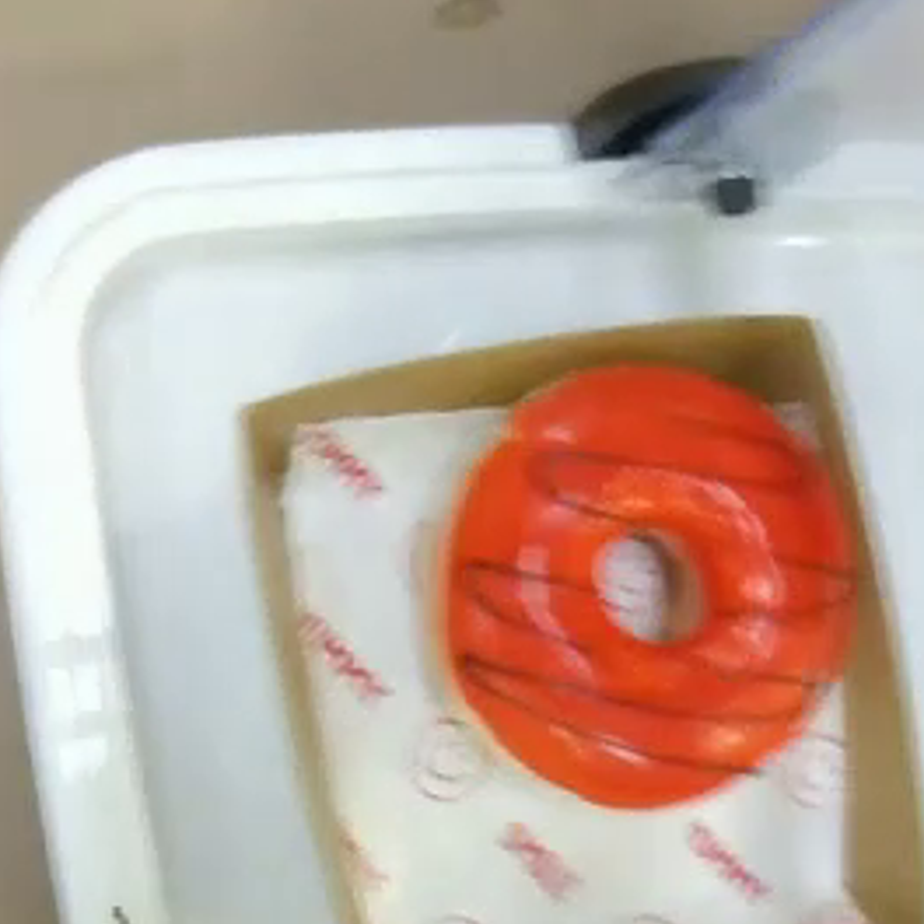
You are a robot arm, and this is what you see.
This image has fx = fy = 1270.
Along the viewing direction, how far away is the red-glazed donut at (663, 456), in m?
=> 0.249 m
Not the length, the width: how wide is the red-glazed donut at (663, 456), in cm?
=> 8.5 cm
